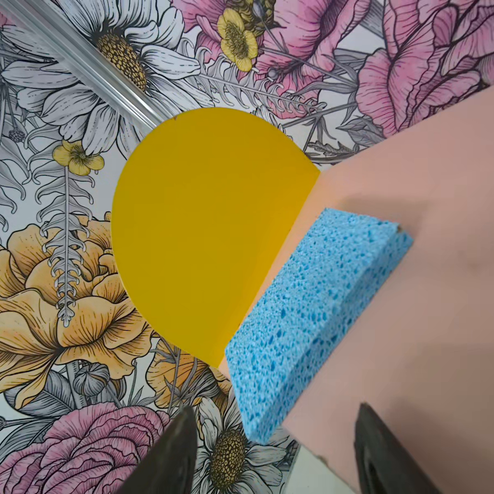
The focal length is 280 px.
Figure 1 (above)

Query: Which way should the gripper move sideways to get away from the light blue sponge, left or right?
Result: left
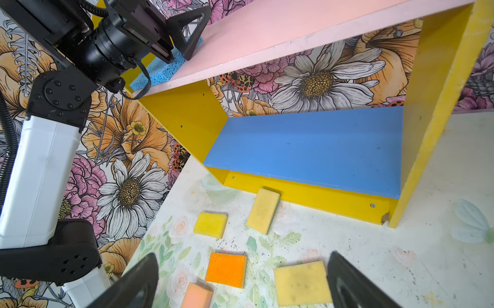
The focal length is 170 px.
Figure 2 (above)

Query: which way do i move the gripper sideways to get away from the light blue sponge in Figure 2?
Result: right
